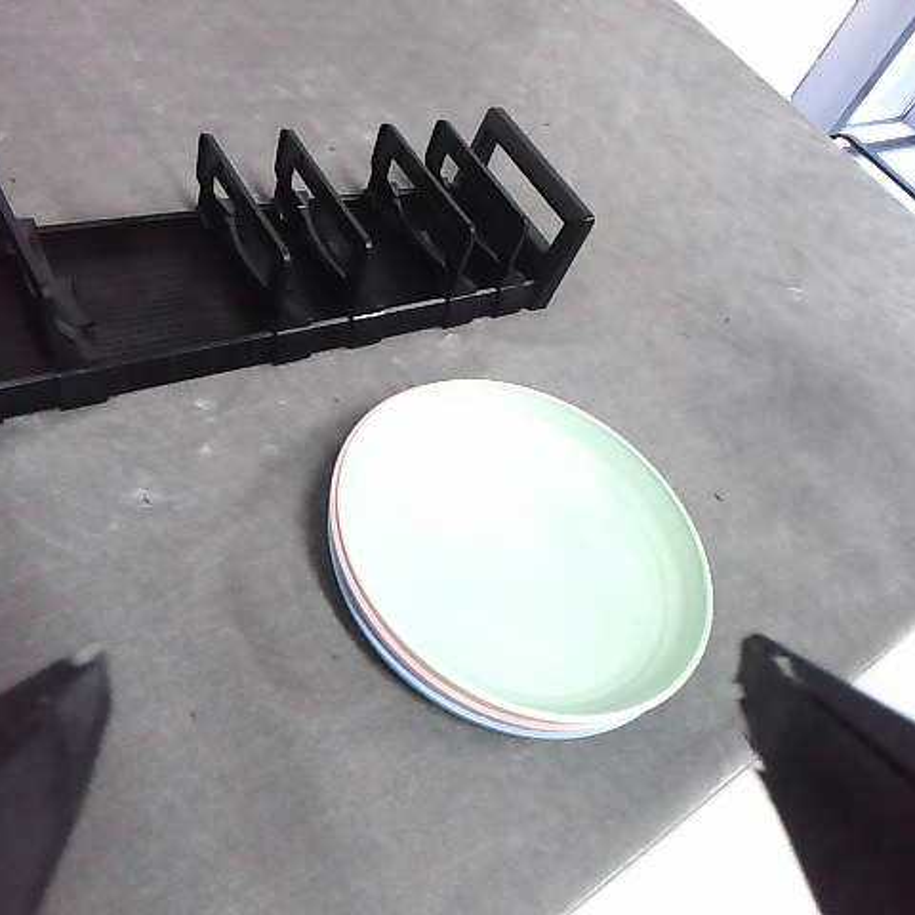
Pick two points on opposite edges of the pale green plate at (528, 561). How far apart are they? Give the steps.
Actual size ≈ 20.5 cm
Edge pixels: (343, 449), (699, 651)
Size in the image = √((699 - 343)² + (651 - 449)²) = 409 px
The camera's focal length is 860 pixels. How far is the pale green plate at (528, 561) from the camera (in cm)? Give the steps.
Depth = focal length · actual size / size in the image = 860 · 20.5 / 409 = 43.1 cm
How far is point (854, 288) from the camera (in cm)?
77.5
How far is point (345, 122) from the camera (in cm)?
67.8
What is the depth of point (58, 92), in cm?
58.7
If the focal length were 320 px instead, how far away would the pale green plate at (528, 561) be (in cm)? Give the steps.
Depth = focal length · actual size / size in the image = 320 · 20.5 / 409 = 16.0 cm
